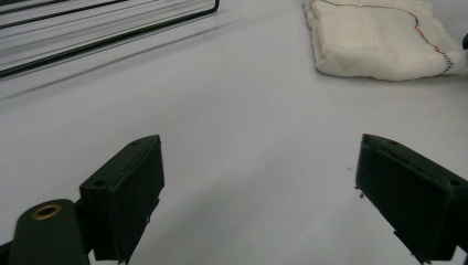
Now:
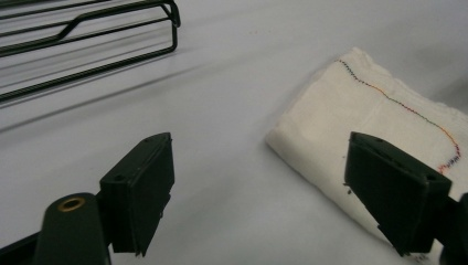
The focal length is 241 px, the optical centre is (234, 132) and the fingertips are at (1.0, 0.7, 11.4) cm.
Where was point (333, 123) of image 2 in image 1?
[354, 33]
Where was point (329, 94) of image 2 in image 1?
[337, 20]
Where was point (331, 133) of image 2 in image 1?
[358, 38]
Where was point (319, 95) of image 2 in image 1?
[333, 23]
